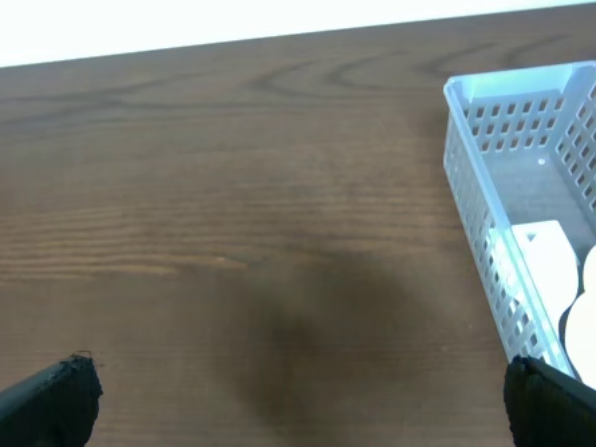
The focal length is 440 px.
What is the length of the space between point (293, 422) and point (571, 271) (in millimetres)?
238

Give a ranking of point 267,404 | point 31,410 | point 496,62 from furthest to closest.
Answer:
point 496,62, point 267,404, point 31,410

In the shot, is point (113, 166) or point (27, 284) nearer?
point (27, 284)

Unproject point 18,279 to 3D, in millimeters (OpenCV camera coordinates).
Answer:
(-251, 50, 386)

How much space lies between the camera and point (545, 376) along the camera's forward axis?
8.1cm

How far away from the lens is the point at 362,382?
306mm

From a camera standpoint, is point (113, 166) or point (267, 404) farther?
point (113, 166)

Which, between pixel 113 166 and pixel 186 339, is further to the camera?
pixel 113 166

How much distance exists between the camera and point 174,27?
1.834 feet

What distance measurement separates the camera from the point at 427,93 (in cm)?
48.0

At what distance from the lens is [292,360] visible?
31.9cm

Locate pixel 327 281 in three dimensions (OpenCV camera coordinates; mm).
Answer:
(24, 47, 355)

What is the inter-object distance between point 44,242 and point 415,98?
0.41 metres

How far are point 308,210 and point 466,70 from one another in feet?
0.86

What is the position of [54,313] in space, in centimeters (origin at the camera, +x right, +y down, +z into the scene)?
(-20.4, 7.6, 36.1)

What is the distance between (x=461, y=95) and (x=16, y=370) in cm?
41.6

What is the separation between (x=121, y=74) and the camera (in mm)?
557

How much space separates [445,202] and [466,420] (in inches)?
7.25

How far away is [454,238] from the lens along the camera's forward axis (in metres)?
0.37

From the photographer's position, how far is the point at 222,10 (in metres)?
0.54

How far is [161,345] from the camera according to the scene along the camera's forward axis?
1.102ft

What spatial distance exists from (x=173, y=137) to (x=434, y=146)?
276mm

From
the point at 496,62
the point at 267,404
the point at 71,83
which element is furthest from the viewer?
the point at 71,83
